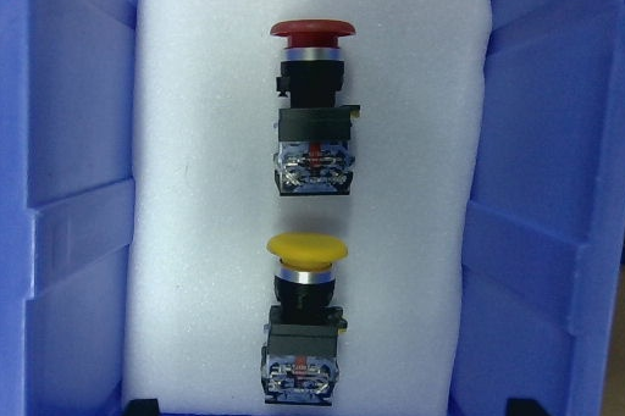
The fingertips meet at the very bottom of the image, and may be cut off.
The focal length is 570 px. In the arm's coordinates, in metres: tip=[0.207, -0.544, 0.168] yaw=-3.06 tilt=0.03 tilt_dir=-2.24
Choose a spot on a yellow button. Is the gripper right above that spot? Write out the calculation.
Yellow button: pixel (308, 253)
Where the gripper would land: (317, 310)
Error right in the picture ~ -0.005 m
Error up in the picture ~ 0.028 m
Picture right, in the arm's axes = (cos(yaw), sin(yaw)) = (cos(-3.06), sin(-3.06)) = (-0.997, -0.082)
Picture up, in the arm's axes = (-sin(yaw), cos(yaw)) = (0.082, -0.997)
Move = error right * picture right + error up * picture up = -0.005 * (-0.997, -0.082) + 0.028 * (0.082, -0.997) = (0.007, -0.028) m
Target = tip + move = (0.207, -0.544) + (0.007, -0.028) = (0.214, -0.572) m
Distance to move = sqrt(0.007**2 + (-0.028)**2) = 0.029 m
Lined up (within 0.02 m)? 0.029 >= 0.02, so no
